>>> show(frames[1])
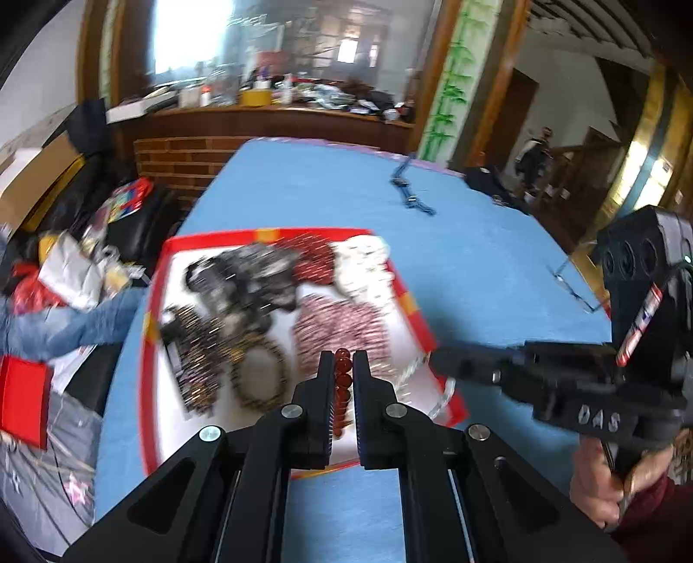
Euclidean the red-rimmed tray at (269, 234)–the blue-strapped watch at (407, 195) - 33.6 centimetres
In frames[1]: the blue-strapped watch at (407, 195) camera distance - 52.6 centimetres
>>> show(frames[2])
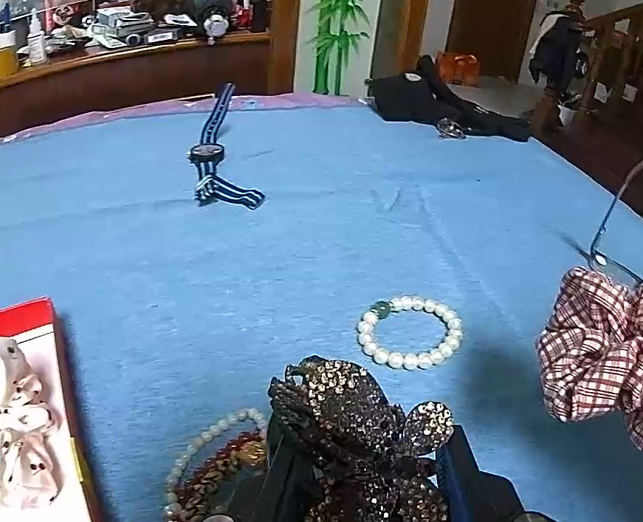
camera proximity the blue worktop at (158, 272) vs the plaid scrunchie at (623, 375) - The plaid scrunchie
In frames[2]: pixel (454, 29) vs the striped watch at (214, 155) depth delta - 362.4 centimetres
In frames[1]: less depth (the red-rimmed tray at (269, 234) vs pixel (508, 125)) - The red-rimmed tray at (269, 234)
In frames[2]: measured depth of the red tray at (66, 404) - 20.3 centimetres
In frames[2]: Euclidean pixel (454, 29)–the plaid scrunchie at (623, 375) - 482.9 centimetres
